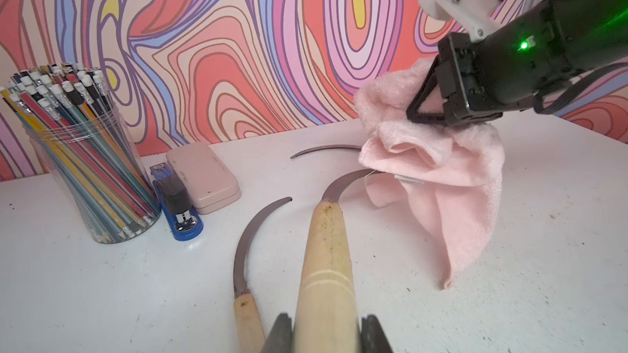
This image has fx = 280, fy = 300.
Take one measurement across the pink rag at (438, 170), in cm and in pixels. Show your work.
Actual size ≈ 21.6 cm
Edges: (366, 83), (491, 234)
Size in the image = √((491 − 366)² + (234 − 83)²) = 196 px
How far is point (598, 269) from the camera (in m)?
0.31
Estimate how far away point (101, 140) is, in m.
0.30
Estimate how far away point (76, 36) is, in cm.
44.3
